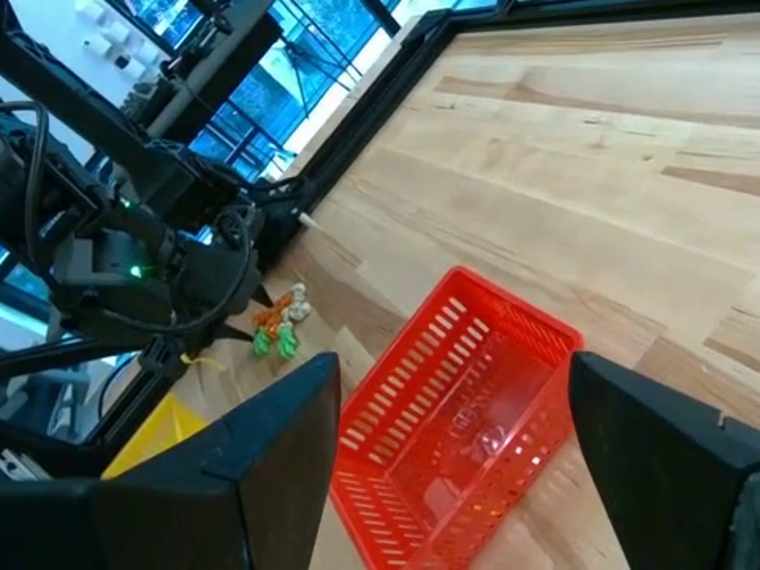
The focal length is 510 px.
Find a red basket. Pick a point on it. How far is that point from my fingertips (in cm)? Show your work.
Where the fingertips would meet: pixel (463, 371), depth ≈ 10.9 cm
Red basket: pixel (515, 309), depth ≈ 28.4 cm
Ahead = object depth - fingertip depth = 28.4 - 10.9 = 17.5 cm
Right of the fingertips ≈ 4.6 cm
Down from the fingertips ≈ -0.5 cm
Distance = sqrt(ahead^2 + right^2 + down^2) = sqrt(17.5^2 + 4.6^2 + (-0.5)^2) = 18.1 cm
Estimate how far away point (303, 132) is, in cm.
334.4
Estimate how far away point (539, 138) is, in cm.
43.8
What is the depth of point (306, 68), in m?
3.33
